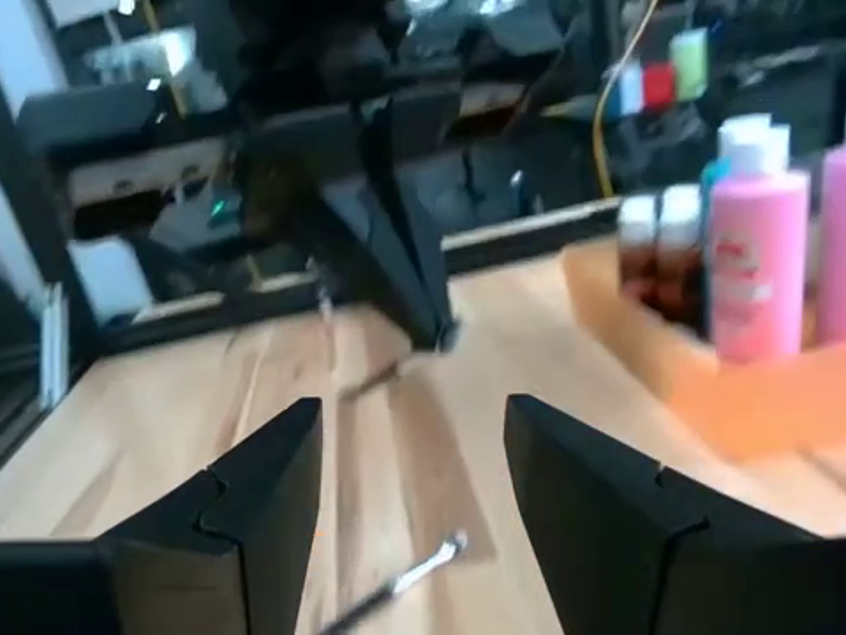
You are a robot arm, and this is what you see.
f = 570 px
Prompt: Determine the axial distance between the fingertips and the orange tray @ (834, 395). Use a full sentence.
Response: The gripper's remaining advance to be level with the orange tray @ (834, 395) is 175 mm.

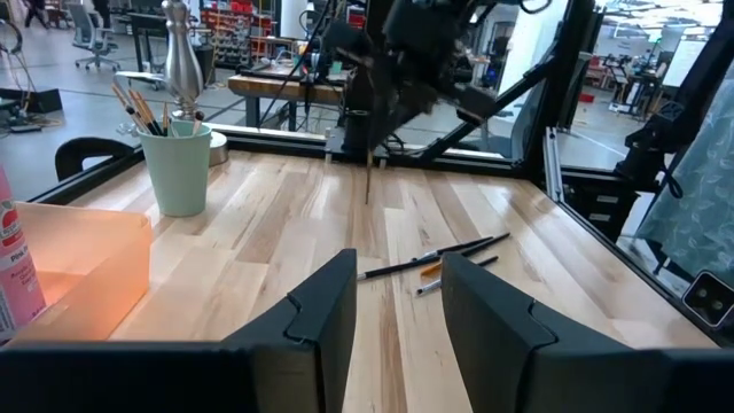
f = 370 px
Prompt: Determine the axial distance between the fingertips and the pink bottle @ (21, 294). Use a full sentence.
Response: The gripper's remaining advance to be level with the pink bottle @ (21, 294) is 127 mm.

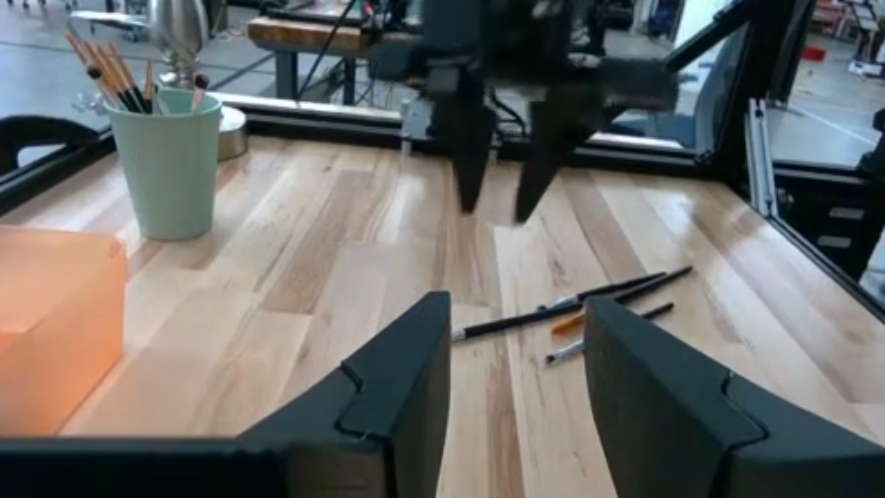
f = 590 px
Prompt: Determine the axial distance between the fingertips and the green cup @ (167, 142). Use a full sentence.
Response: The gripper's remaining advance to be level with the green cup @ (167, 142) is 334 mm.

